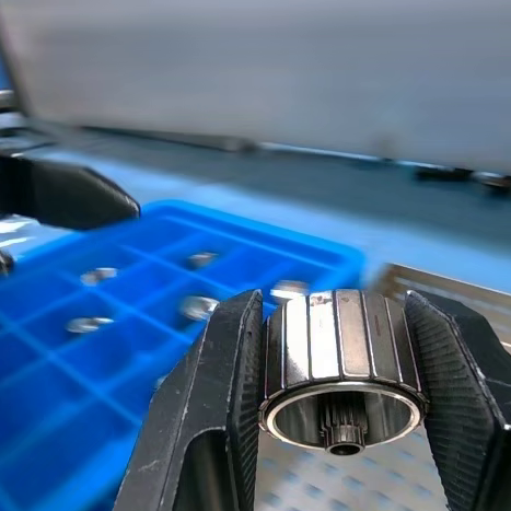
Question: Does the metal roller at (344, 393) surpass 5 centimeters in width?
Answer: no

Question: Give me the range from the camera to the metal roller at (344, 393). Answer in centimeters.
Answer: about 8.3 centimeters

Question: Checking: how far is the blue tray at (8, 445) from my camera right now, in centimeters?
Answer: about 20.8 centimeters

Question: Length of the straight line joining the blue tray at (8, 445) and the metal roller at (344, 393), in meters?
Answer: about 0.202 meters

